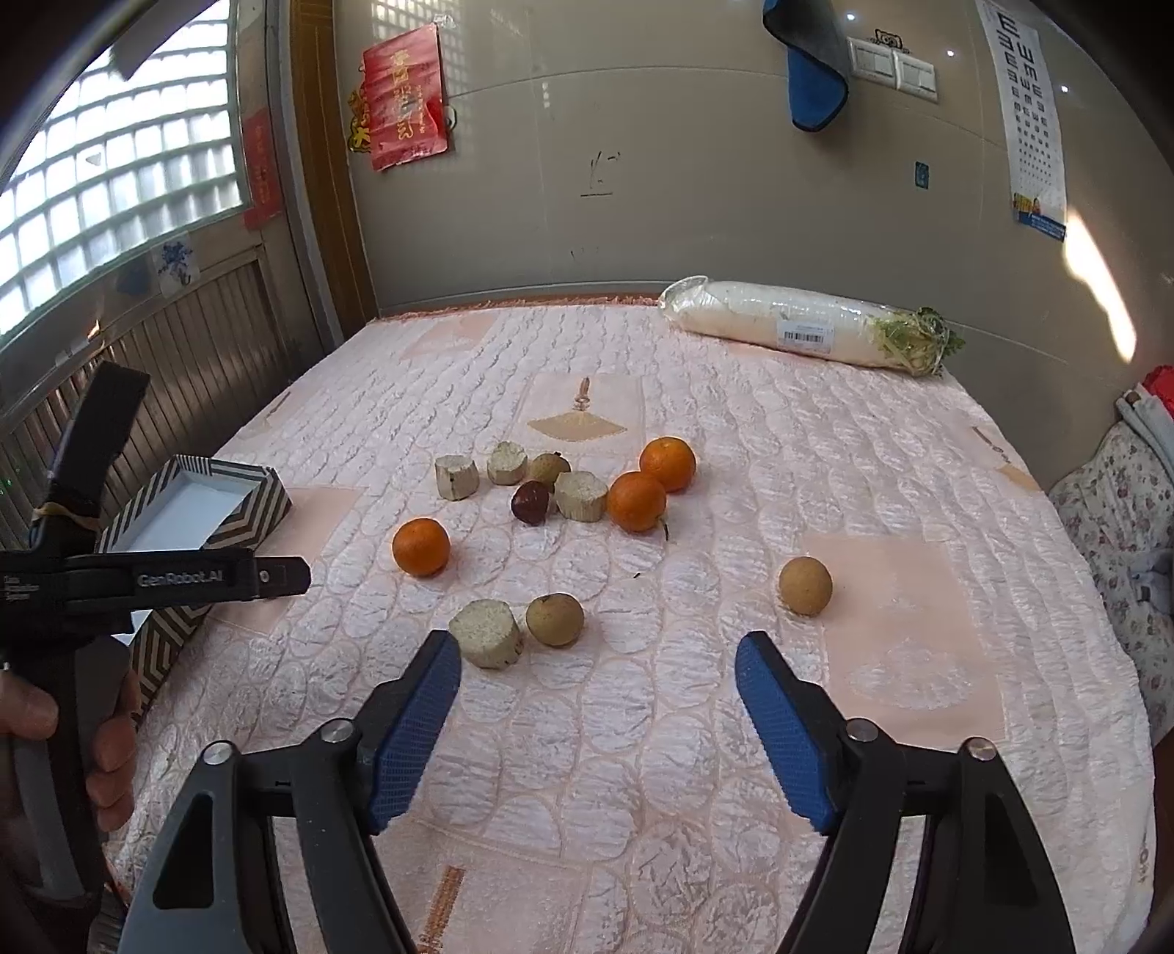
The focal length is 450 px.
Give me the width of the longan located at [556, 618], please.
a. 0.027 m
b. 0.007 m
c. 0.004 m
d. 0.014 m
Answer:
a
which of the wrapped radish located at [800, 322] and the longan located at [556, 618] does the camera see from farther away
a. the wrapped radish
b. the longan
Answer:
a
